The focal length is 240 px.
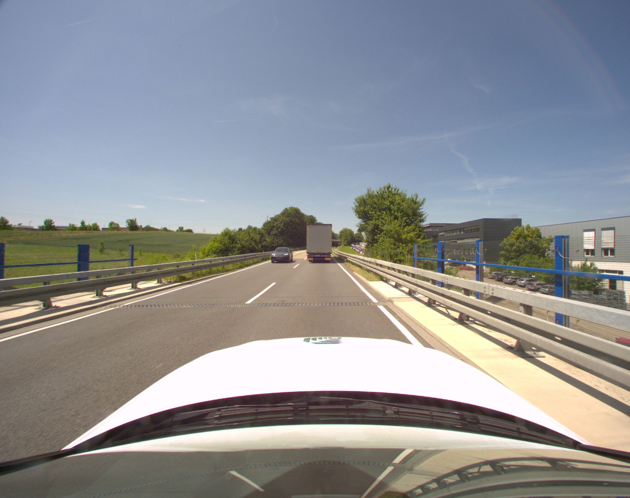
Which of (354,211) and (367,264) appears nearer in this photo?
(367,264)

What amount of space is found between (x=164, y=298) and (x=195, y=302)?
60.2 inches

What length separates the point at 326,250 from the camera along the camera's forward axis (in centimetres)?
2315

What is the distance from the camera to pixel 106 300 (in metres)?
6.74

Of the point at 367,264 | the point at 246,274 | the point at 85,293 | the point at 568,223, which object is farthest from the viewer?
the point at 568,223

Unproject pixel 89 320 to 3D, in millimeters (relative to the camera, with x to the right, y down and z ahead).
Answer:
(-5030, 1576, 5164)

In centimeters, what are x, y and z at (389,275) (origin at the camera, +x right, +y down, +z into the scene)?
(254, 98, 851)

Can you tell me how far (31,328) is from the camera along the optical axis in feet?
15.4

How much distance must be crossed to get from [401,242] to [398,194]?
746 centimetres

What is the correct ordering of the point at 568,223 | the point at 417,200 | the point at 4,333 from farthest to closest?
1. the point at 568,223
2. the point at 417,200
3. the point at 4,333

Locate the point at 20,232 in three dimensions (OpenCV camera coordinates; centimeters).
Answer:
(-9393, -485, 7416)

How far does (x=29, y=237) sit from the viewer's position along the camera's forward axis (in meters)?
61.6

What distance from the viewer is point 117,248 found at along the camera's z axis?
51.0 meters

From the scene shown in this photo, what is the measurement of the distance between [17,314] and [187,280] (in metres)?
5.78

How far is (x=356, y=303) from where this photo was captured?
633 cm

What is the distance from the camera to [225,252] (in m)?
48.3

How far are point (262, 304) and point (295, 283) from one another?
386 cm

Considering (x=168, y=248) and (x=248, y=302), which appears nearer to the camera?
(x=248, y=302)

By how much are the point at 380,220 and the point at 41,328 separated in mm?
24749

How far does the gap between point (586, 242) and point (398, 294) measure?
65.2 metres

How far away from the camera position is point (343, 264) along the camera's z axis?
70.4ft

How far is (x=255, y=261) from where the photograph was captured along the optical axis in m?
24.5

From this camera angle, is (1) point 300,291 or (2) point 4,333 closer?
(2) point 4,333
